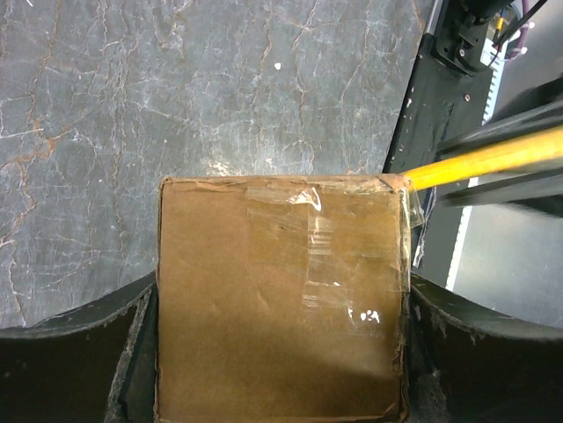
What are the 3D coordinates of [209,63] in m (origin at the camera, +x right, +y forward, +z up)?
(-0.072, 0.322, 0.140)

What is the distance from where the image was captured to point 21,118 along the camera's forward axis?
0.266 metres

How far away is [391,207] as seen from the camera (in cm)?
10.4

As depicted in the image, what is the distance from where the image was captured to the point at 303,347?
10.0 cm

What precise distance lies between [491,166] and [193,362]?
0.111 m

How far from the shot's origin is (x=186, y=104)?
0.312 m

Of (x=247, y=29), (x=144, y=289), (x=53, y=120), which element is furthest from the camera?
(x=247, y=29)

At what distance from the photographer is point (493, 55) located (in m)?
0.457

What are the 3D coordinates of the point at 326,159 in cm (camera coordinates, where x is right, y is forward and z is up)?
(4.2, 35.9, 5.6)

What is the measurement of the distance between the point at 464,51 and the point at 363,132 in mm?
186

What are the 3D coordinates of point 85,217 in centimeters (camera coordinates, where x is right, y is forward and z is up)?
(-16.3, 27.7, -0.4)

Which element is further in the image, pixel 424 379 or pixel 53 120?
pixel 53 120

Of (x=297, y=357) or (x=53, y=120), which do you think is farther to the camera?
(x=53, y=120)

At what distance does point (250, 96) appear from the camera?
13.15 inches

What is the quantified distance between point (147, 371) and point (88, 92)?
26.9 centimetres

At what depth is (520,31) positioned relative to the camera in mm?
473

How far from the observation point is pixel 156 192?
0.978 feet

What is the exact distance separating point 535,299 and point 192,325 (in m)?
0.512

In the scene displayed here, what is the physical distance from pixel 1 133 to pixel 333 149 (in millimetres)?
287

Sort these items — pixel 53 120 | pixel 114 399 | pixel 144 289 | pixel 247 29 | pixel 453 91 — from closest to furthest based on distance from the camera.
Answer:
pixel 114 399, pixel 144 289, pixel 53 120, pixel 247 29, pixel 453 91

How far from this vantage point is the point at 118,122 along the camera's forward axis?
291 millimetres

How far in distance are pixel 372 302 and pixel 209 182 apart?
0.060 meters
